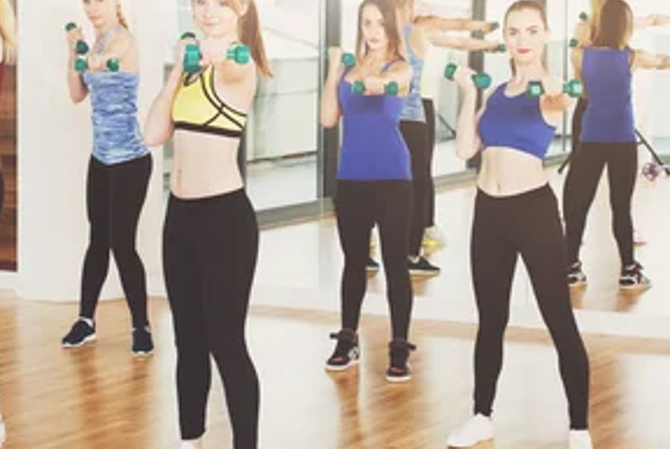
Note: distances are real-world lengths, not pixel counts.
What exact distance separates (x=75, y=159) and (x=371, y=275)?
5.05ft

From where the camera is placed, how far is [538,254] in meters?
6.15

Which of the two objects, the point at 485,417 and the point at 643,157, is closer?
the point at 485,417

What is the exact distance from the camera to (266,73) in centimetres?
581

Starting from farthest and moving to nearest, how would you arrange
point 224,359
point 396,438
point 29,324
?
1. point 29,324
2. point 396,438
3. point 224,359

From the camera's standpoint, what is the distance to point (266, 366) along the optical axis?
26.4 feet

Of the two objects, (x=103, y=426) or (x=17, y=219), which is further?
(x=17, y=219)

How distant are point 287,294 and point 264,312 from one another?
23cm

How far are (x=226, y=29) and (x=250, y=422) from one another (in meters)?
1.13

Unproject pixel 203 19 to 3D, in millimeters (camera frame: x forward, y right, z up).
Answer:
(5637, -373, 581)

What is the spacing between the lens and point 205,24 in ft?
18.5

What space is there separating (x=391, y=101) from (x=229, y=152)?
190cm

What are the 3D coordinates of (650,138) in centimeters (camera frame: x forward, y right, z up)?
(931, 147, 40)

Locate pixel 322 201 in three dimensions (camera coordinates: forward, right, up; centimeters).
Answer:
(1011, -7, 12)

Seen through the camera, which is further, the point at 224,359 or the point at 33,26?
the point at 33,26

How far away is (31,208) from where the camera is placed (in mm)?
9704

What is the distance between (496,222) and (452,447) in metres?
0.80

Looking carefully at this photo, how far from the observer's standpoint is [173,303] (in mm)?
5668

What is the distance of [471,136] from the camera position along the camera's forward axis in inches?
250

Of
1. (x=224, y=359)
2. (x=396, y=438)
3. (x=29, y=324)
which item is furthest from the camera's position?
(x=29, y=324)

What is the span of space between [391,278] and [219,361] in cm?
206

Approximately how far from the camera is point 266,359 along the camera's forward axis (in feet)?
26.9

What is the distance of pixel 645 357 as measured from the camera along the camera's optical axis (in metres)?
8.28
